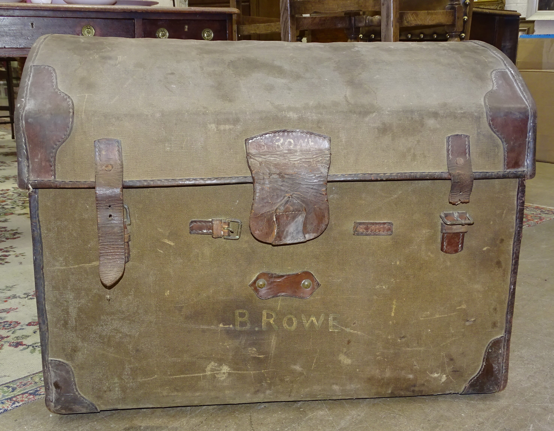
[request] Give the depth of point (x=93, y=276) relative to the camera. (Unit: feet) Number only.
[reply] 4.2
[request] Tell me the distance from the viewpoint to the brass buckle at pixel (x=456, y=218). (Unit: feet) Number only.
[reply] 4.3
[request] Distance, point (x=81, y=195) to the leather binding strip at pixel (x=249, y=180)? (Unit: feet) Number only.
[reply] 0.9
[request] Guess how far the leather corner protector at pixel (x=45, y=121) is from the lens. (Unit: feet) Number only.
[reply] 4.0
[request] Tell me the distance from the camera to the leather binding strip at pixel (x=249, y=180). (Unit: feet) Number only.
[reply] 4.1
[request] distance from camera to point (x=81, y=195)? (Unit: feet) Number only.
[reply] 4.1
